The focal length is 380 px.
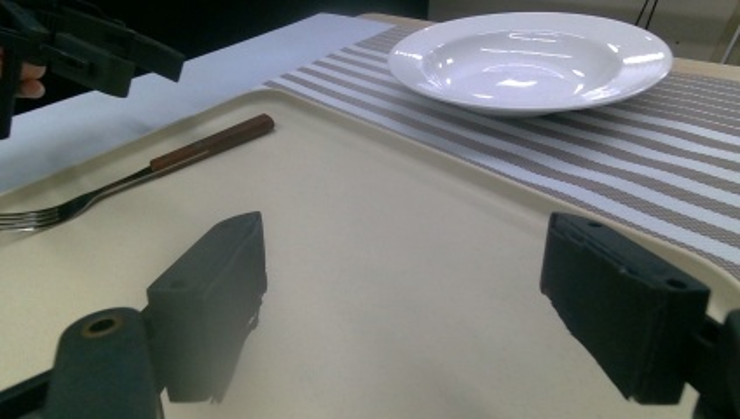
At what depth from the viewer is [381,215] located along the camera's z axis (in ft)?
0.722

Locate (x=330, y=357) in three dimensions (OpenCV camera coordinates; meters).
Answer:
(-0.016, 0.062, 0.158)

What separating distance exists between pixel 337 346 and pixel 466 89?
0.243 meters

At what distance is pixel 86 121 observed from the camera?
0.379 m

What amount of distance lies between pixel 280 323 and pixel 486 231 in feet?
0.373

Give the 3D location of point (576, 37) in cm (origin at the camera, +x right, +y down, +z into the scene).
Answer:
(18.3, -15.2, 33.3)

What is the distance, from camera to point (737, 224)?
7.43 inches

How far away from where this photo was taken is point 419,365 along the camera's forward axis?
5.91 inches

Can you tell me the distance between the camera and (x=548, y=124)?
278 millimetres

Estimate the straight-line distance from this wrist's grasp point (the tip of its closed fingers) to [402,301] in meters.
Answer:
0.072

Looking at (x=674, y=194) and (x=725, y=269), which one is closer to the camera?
(x=725, y=269)

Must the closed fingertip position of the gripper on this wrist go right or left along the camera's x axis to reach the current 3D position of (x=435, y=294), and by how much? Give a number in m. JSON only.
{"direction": "right", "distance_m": 0.022}

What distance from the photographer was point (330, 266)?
0.195 meters

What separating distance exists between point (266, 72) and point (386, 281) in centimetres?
33.6

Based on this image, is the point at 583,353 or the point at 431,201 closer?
the point at 583,353

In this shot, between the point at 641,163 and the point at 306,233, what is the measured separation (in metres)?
0.209

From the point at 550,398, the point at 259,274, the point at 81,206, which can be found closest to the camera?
the point at 259,274

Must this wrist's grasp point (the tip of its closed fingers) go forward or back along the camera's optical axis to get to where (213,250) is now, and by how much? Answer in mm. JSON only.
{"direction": "back", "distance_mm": 37}

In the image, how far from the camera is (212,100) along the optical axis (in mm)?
386

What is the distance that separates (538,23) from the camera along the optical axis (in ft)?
1.190

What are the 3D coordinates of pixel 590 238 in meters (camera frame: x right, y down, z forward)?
(0.047, 0.006, 0.080)

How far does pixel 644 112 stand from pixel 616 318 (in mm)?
274

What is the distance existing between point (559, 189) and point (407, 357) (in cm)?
13.8

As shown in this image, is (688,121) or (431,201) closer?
(431,201)

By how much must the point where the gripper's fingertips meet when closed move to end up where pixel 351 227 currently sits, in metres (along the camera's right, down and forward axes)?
(-0.019, 0.004, 0.102)

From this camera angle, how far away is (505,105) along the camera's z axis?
9.40 inches

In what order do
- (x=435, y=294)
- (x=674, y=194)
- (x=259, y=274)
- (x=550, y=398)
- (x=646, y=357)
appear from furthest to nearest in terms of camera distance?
(x=674, y=194), (x=435, y=294), (x=550, y=398), (x=259, y=274), (x=646, y=357)
